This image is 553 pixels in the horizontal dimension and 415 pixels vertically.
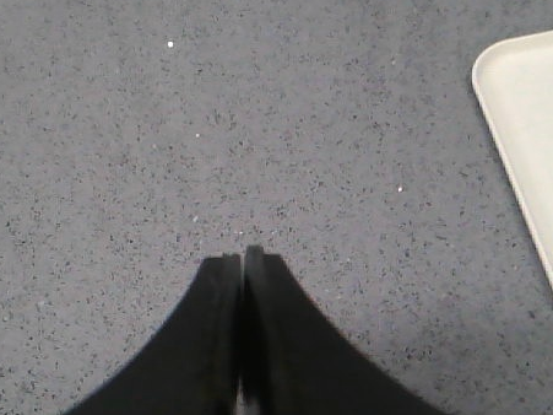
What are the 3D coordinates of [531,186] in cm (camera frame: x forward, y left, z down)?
(39.8, -16.3, -1.4)

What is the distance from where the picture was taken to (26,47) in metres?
0.55

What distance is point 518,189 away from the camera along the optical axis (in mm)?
387

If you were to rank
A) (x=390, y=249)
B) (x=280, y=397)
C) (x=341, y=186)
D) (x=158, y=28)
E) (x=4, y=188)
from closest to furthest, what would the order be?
(x=280, y=397)
(x=390, y=249)
(x=341, y=186)
(x=4, y=188)
(x=158, y=28)

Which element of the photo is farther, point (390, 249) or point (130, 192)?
point (130, 192)

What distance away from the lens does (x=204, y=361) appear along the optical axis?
8.1 centimetres

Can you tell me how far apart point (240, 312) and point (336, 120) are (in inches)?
13.86

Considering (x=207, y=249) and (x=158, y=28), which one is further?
(x=158, y=28)

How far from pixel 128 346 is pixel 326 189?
0.555 feet

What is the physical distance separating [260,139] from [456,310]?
18.2cm

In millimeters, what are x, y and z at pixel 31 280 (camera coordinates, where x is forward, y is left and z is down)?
(429, 175, 52)

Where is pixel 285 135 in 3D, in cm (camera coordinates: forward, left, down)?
(45.1, -0.7, -5.4)

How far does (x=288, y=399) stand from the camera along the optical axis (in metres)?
0.07

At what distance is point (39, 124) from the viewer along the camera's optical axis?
1.634 ft

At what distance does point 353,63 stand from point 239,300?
15.37 inches

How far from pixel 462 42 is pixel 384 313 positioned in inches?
8.75

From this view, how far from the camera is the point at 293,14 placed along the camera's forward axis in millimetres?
509

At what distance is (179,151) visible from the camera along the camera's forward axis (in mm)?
460

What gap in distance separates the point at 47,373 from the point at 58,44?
0.30 m

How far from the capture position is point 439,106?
441 millimetres

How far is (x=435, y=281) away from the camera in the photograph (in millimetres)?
382

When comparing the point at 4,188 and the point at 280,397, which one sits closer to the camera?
the point at 280,397

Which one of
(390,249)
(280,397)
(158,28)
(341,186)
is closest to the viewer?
(280,397)
